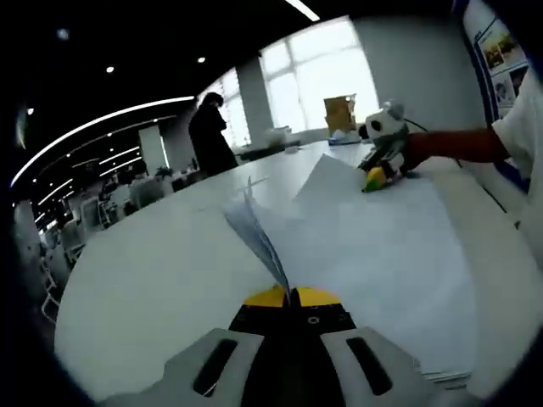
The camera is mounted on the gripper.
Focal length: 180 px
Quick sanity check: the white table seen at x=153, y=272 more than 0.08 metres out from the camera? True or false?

True.

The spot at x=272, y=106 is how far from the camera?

About 2.765 metres.

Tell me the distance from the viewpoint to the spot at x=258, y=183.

About 0.525 metres.

